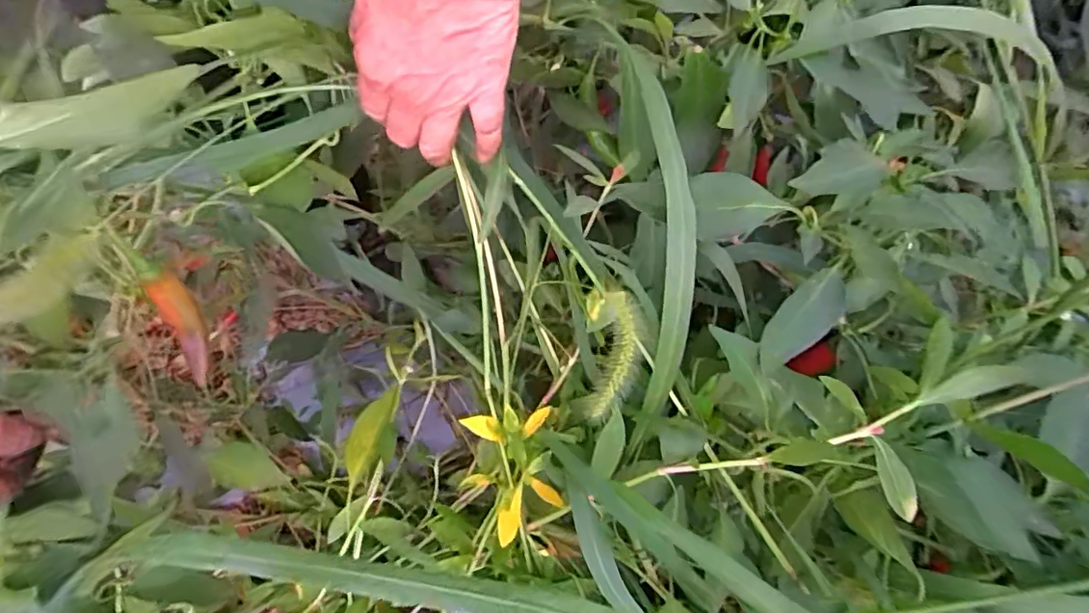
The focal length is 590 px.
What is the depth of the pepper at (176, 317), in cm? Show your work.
Edge pixels: (147, 280), (206, 384)
Physical span ≈ 7.9 cm
Span in the image = sqrt((206 - 147)^2 + (384 - 280)^2) = 120 px
Distance from the camera = focal length * physical span / span in the image = 590 * 7.9 / 120 = 38.8 cm
